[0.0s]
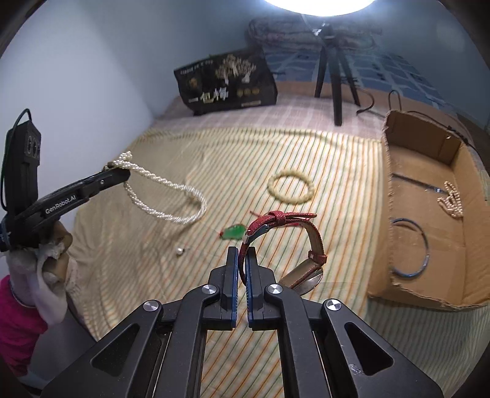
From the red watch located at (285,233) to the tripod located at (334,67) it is 31.0cm.
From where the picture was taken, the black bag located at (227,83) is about 37.8cm away.
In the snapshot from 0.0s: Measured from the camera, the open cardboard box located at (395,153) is 21.6cm away.
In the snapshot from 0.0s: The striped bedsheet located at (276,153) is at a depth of 29.1cm.
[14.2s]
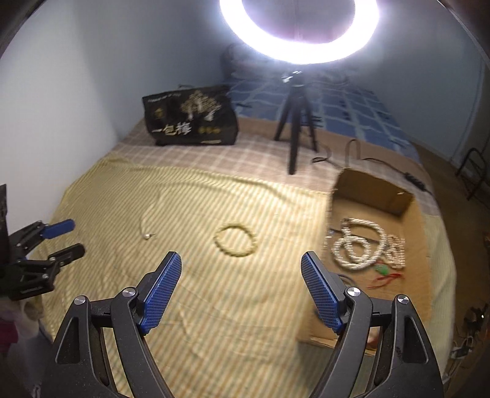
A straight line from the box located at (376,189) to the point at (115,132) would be 72.5cm long.
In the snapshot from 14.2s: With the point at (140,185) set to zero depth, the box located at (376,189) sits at -9.9cm.
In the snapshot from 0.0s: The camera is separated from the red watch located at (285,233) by 21.2cm.
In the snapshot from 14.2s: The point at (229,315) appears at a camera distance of 20.7cm.
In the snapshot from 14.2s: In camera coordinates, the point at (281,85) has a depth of 85.5cm.
